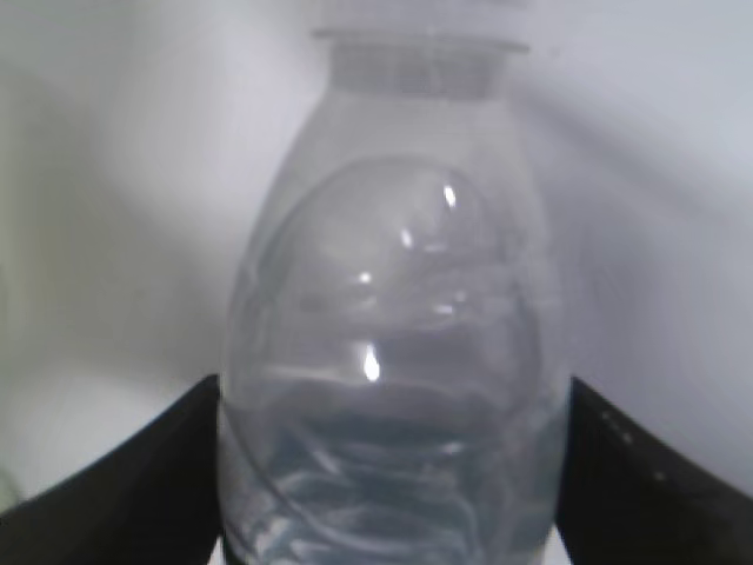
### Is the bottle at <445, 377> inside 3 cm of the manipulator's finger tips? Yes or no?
yes

